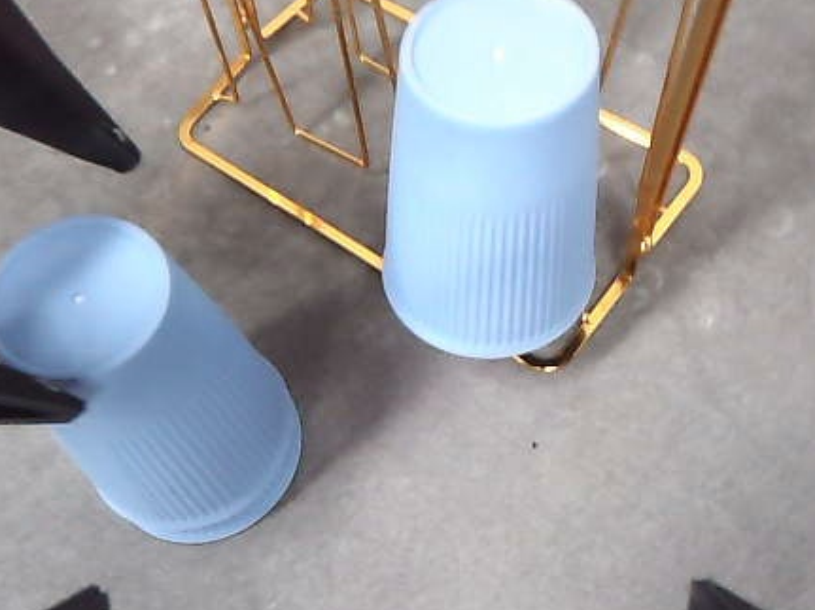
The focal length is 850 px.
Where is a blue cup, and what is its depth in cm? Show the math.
Position in the image: (184, 439)
Endpoints: (59, 440), (225, 316)
Size in the image = sqrt((225 - 59)**2 + (440 - 316)**2) = 207 px
Real size ~ 6.5 cm
Distance from the camera = focal length * real size / size in the image = 850 * 6.5 / 207 = 26.7 cm
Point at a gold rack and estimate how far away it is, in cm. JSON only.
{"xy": [689, 46], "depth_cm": 25.9}
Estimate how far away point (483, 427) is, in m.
0.354
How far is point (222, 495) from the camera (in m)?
0.316
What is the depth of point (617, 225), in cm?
38.6
